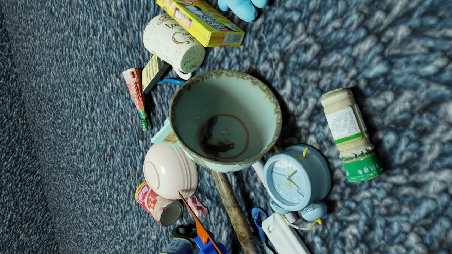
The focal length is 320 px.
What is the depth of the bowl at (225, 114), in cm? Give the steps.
Edge pixels: (168, 119), (282, 119)
Actual size parallel to the image plane ≈ 17.3 cm
Size in pixels = 282 - 168 = 114 px
Depth = focal length * actual size / size in pixels = 320 * 17.3 / 114 = 48.6 cm
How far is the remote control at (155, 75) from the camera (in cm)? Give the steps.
Edge pixels: (164, 61), (142, 92)
Actual size parallel to the image plane ≈ 8.5 cm
Size in pixels = sqrt((164 - 142)^2 + (92 - 61)^2) = 38 px
Depth = focal length * actual size / size in pixels = 320 * 8.5 / 38 = 71.6 cm
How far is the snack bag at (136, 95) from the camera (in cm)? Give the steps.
Edge pixels: (125, 70), (147, 130)
Actual size parallel to the image plane ≈ 15.8 cm
Size in pixels = sqrt((147 - 125)^2 + (130 - 70)^2) = 64 px
Depth = focal length * actual size / size in pixels = 320 * 15.8 / 64 = 79.0 cm
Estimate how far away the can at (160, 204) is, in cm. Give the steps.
Edge pixels: (135, 191), (180, 217)
Actual size parallel to the image plane ≈ 12.6 cm
Size in pixels = sqrt((180 - 135)^2 + (217 - 191)^2) = 52 px
Depth = focal length * actual size / size in pixels = 320 * 12.6 / 52 = 77.5 cm
